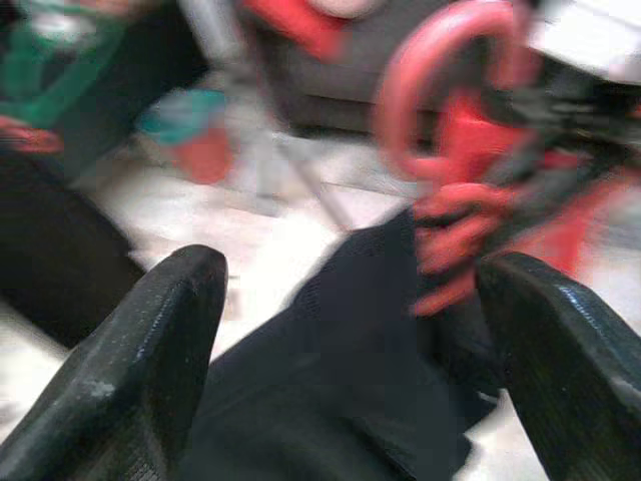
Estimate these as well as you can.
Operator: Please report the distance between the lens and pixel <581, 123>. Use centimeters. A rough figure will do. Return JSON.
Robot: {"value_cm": 19}
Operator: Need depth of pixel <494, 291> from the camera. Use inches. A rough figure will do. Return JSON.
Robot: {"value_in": 4}
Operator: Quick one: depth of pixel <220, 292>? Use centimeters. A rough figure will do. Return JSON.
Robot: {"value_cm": 10}
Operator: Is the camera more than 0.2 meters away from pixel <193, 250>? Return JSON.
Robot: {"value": false}
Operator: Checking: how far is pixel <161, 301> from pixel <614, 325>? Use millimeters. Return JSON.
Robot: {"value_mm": 75}
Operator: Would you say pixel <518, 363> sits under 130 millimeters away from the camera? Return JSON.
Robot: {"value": true}
